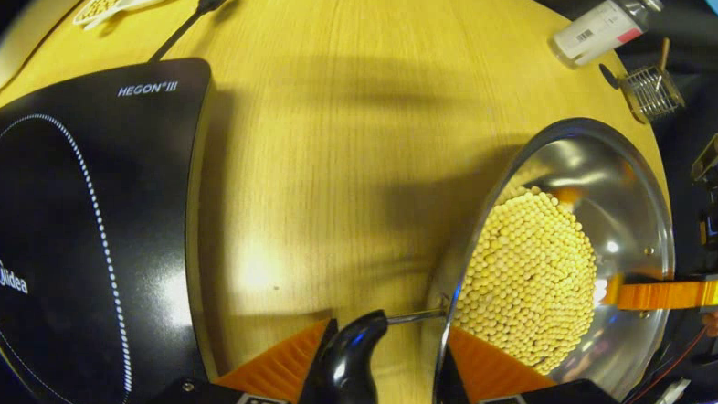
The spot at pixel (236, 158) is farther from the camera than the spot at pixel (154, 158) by 5 cm.
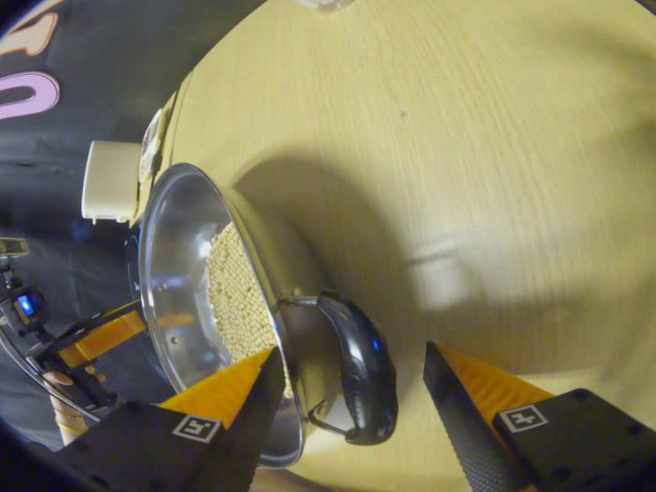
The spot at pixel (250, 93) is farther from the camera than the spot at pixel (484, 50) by 15 cm.
